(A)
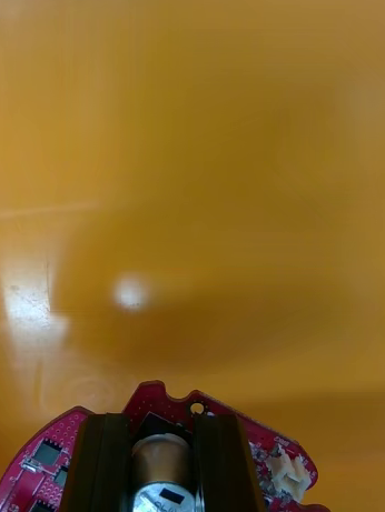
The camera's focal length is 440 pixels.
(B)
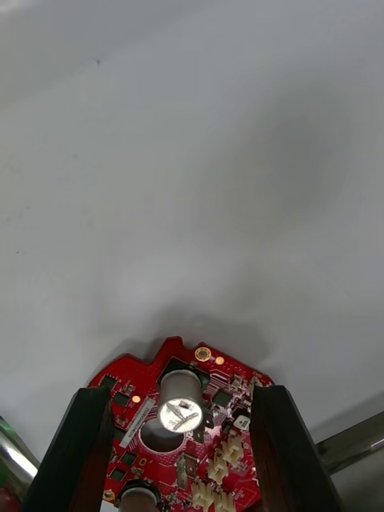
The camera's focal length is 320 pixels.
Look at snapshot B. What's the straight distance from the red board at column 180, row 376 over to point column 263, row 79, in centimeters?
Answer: about 10.7 centimeters
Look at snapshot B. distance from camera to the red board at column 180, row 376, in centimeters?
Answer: about 11.5 centimeters
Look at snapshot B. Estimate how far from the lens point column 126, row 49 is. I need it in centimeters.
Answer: about 9.6 centimeters
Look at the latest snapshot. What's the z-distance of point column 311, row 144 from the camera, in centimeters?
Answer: about 11.1 centimeters
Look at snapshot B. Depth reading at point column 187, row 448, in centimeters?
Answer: about 13.0 centimeters
